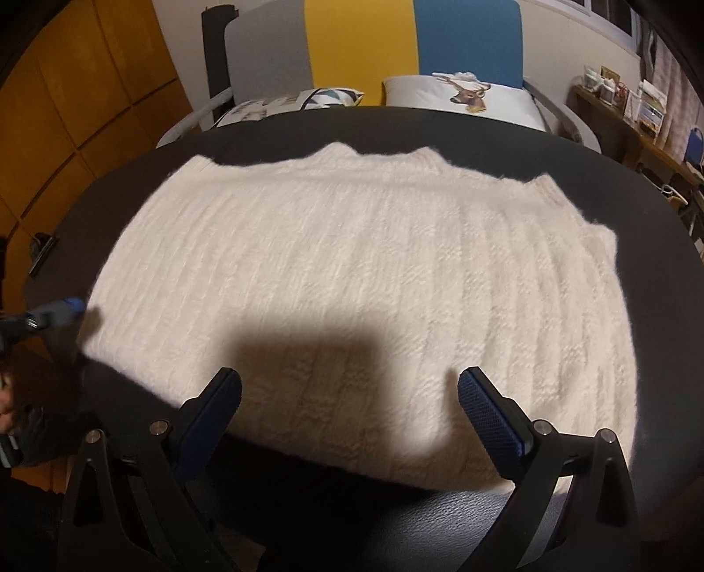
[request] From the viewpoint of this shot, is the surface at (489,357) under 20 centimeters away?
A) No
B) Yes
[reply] B
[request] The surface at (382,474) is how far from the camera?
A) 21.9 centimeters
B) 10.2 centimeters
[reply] B
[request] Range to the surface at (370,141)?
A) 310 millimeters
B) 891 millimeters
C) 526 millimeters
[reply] A
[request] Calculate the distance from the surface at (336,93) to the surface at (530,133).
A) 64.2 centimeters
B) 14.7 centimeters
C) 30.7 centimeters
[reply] A
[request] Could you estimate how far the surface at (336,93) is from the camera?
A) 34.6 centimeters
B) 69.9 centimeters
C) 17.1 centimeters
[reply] B
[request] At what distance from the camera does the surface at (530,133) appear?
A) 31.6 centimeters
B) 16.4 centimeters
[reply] A
